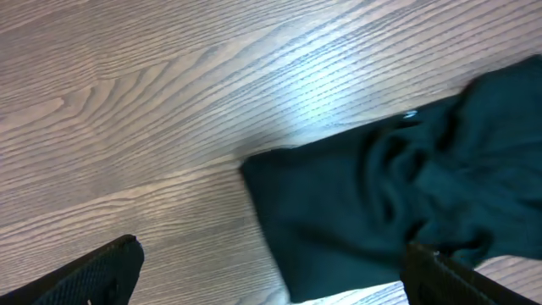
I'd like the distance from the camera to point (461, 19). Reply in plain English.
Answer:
I'd estimate 11.4 inches.
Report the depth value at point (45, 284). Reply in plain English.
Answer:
The camera is 2.4 inches from point (45, 284).
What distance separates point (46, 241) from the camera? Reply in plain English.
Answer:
That's 12.8 inches.
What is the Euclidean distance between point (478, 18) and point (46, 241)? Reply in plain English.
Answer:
Straight line: 21.6 inches.
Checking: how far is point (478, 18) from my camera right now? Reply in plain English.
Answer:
It's about 11.4 inches away.
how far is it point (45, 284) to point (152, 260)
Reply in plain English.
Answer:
~11.5 inches
